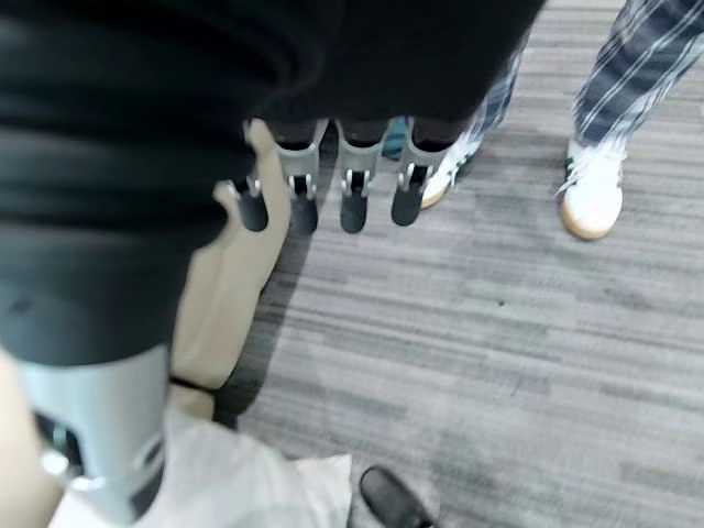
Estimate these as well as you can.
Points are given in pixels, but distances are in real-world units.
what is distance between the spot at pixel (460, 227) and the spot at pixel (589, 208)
22.5 cm
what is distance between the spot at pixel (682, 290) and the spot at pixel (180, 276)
81.2 cm
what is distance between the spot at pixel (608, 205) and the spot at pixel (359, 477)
66.5 cm
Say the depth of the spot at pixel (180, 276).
6.2 cm
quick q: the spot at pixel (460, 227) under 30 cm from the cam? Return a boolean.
False
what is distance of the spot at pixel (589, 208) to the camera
64.6 cm
